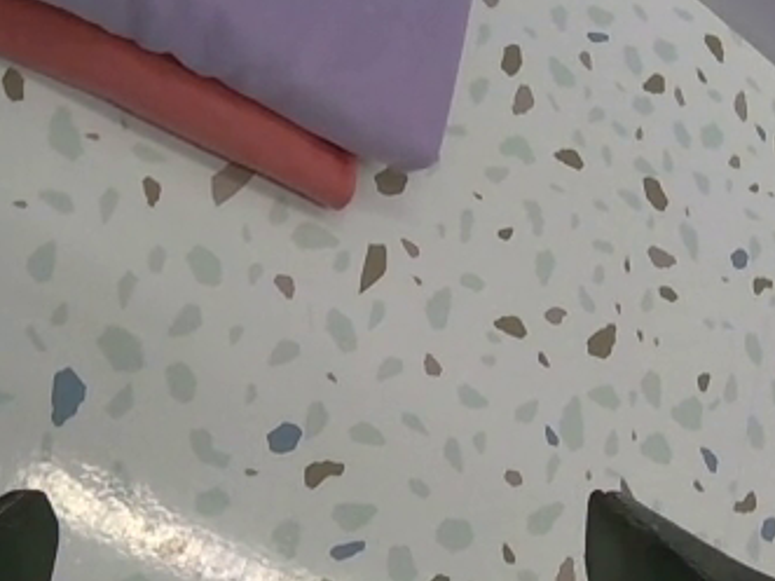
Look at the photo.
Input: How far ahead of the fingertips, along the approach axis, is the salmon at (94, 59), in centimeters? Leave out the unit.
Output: 23.5
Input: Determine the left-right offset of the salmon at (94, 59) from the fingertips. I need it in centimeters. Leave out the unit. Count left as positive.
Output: +9.3
